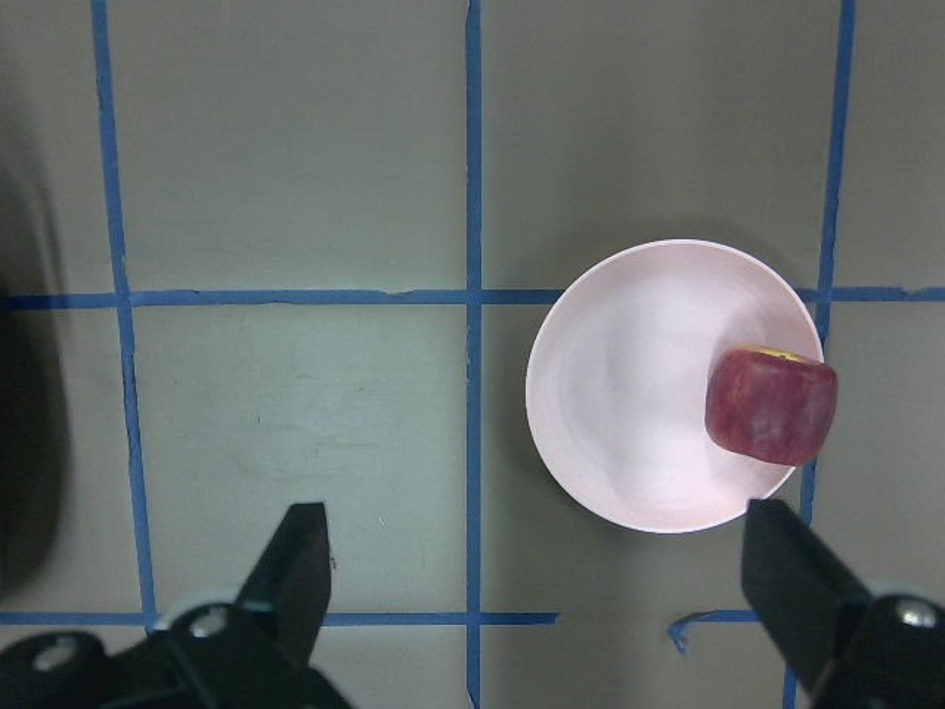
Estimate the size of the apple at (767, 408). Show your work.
True span: about 6.6 cm
Edges: (754, 456), (784, 351)
Span in pixels = sqrt((784 - 754)^2 + (456 - 351)^2) = 109 px
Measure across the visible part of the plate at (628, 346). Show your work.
True span: about 19.6 cm
Edges: (631, 528), (706, 240)
Span in pixels = sqrt((706 - 631)^2 + (528 - 240)^2) = 298 px
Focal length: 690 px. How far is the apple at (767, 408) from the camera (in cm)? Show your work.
Depth = focal length * true span / span in pixels = 690 * 6.6 / 109 = 41.8 cm
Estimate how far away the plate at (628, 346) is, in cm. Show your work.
Depth = focal length * true span / span in pixels = 690 * 19.6 / 298 = 45.4 cm
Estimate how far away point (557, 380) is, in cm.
46.6
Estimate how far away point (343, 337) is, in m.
0.471
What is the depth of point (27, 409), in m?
0.477
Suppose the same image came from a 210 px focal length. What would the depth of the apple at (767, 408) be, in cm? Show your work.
Depth = focal length * true span / span in pixels = 210 * 6.6 / 109 = 12.7 cm
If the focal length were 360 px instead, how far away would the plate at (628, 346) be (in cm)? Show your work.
Depth = focal length * true span / span in pixels = 360 * 19.6 / 298 = 23.7 cm
